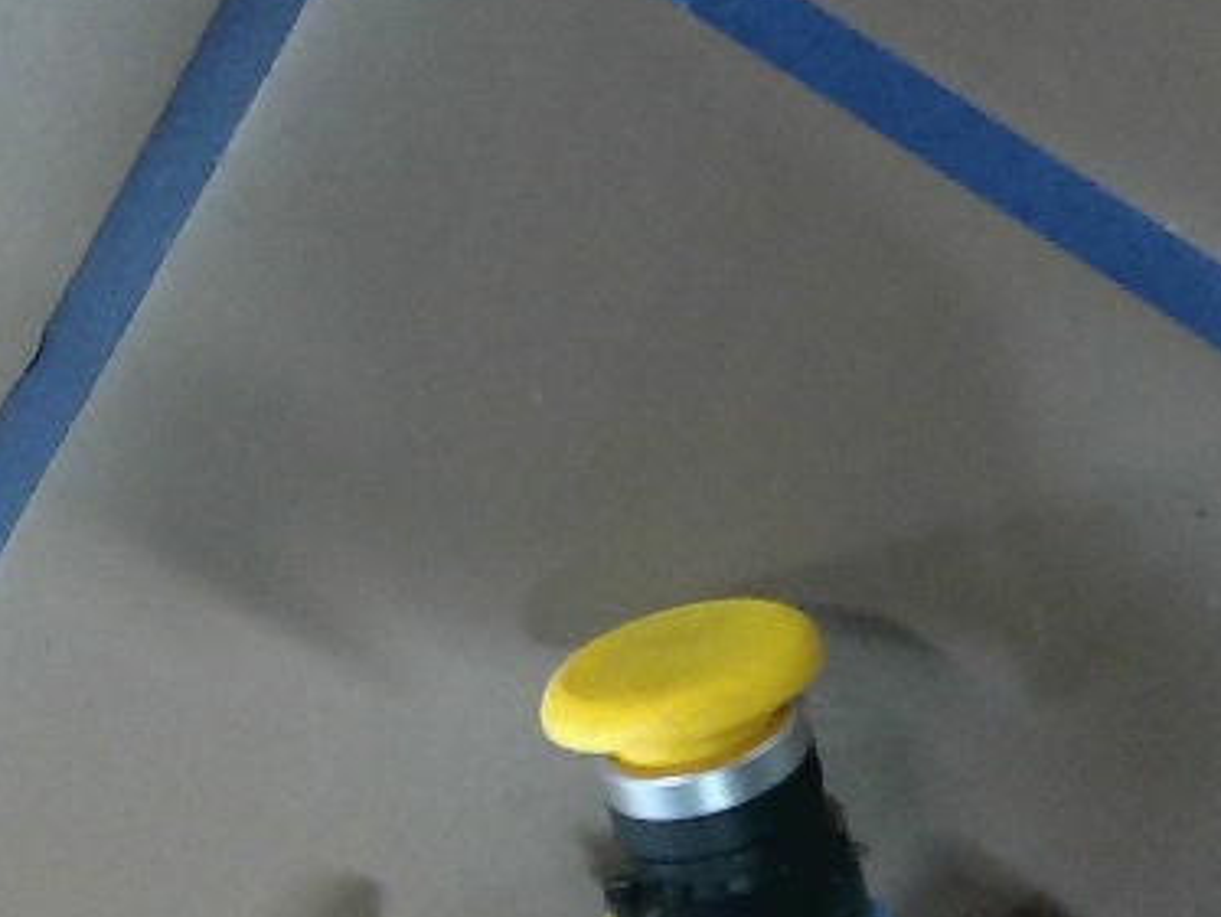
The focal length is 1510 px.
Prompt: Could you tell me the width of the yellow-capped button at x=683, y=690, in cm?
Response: ~2.2 cm

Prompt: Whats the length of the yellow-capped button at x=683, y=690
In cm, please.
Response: ~3.8 cm

